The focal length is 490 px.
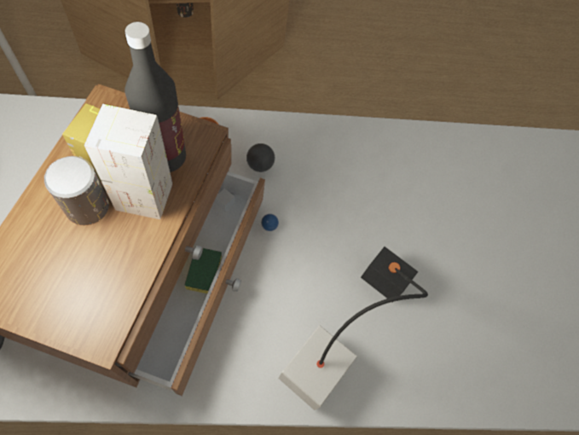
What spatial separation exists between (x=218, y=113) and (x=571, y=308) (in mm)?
942

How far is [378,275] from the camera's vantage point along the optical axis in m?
1.02

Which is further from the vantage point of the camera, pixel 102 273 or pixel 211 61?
pixel 211 61

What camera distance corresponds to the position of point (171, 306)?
100.0 cm

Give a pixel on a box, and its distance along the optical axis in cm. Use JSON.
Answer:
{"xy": [130, 160], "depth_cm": 68.5}

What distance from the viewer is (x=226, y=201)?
3.549 feet

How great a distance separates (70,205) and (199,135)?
0.28 metres

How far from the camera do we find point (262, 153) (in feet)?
3.67

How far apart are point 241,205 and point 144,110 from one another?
42.4cm

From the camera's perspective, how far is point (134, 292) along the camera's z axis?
0.79 metres

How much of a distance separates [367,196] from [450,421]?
51.1 cm

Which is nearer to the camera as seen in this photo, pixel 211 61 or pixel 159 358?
pixel 159 358

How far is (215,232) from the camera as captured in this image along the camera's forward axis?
1.08m

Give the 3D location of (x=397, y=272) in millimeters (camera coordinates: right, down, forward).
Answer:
(220, 111, 1000)

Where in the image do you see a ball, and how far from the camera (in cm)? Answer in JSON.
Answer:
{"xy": [269, 222], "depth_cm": 107.7}

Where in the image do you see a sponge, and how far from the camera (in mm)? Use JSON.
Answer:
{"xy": [203, 270], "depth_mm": 1010}

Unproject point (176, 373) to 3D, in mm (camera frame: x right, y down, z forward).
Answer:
(-201, 278, 874)

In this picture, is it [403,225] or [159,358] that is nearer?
[159,358]

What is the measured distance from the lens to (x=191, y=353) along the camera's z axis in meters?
0.87

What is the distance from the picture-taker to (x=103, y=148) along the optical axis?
67.0 centimetres

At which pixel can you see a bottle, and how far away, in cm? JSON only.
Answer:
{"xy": [154, 93], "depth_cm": 71.2}
